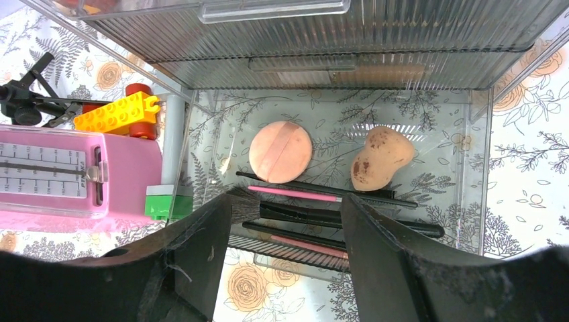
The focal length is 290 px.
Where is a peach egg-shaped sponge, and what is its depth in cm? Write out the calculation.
Location: (281, 144)
Endpoints: (257, 175), (303, 128)
Size in the image = sqrt((303 - 257)^2 + (175 - 128)^2) = 66 px
Real size ≈ 6.0 cm
Depth = focal length * real size / size in the image = 290 * 6.0 / 66 = 26.4 cm
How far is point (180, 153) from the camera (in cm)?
30.4
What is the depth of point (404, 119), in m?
0.258
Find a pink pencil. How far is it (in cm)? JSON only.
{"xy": [313, 196], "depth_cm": 25.8}
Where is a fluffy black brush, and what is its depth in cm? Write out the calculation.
Location: (245, 202)
Endpoints: (241, 187), (247, 220)
Size in the image = sqrt((247 - 241)^2 + (220 - 187)^2) = 34 px
Real size ≈ 3.1 cm
Depth = focal length * real size / size in the image = 290 * 3.1 / 34 = 26.4 cm
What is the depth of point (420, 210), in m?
0.242
